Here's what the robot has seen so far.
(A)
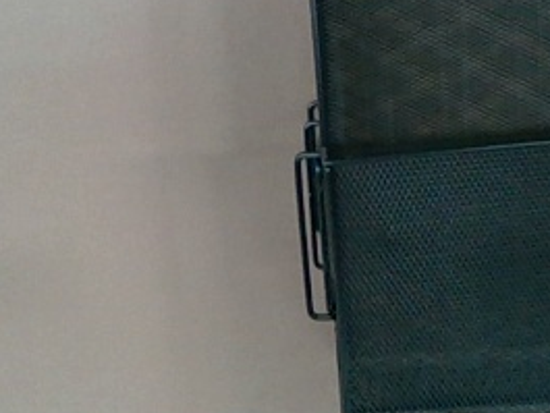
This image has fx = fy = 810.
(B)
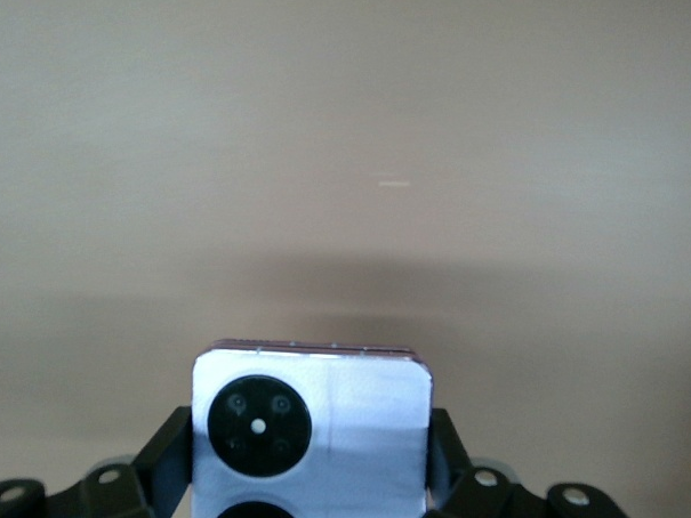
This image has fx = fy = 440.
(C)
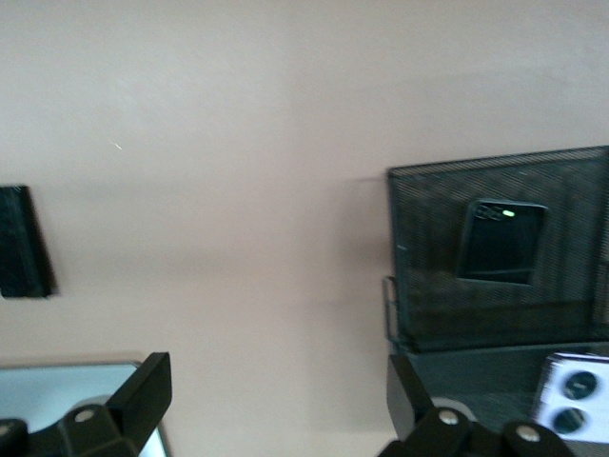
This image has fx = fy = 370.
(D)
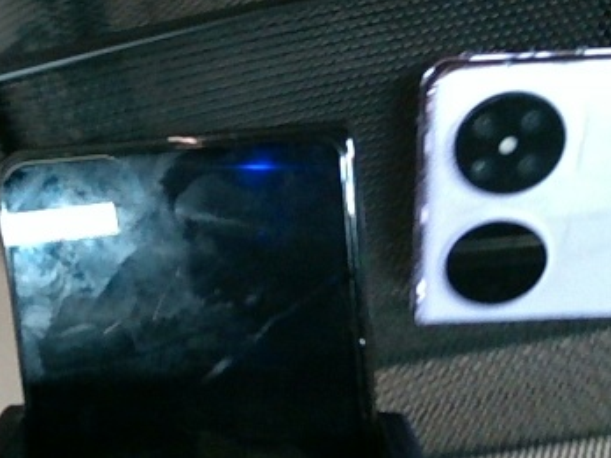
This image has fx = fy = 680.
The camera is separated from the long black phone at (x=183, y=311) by 14.0 cm.
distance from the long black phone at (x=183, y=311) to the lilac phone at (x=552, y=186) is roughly 12.2 cm
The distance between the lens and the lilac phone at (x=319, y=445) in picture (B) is 13.4 cm.
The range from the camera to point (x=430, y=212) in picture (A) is 54.2 cm.
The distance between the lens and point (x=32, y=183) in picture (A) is 55.1 cm.
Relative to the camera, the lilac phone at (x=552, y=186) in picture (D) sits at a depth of 20.6 cm.
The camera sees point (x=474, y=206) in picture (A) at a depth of 54.0 cm.
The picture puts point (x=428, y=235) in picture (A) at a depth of 54.7 cm.
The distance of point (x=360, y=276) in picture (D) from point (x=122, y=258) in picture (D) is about 4.9 cm.
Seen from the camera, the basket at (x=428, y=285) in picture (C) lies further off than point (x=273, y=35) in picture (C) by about 6.6 cm.
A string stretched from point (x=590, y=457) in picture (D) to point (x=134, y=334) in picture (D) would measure 20.4 cm.
